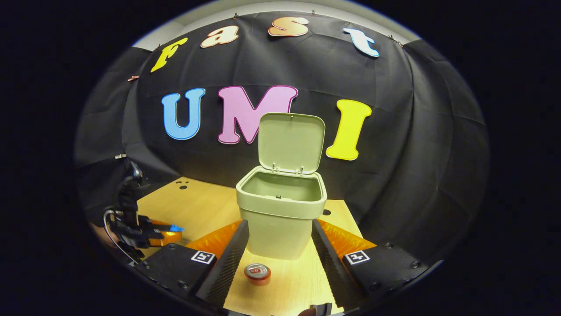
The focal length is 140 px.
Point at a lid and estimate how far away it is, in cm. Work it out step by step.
Location: (291, 131)
Endpoints: (258, 139), (322, 146)
Apparent span = √((322 - 258)² + (146 - 139)²) = 64 px
Actual span ≈ 19.2 cm
Distance = focal length · actual span / apparent span = 140 · 19.2 / 64 = 42.0 cm
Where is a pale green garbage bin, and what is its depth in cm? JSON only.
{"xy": [281, 214], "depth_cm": 25.7}
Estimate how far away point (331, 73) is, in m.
0.439
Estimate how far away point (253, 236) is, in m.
0.298
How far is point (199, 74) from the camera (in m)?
0.470
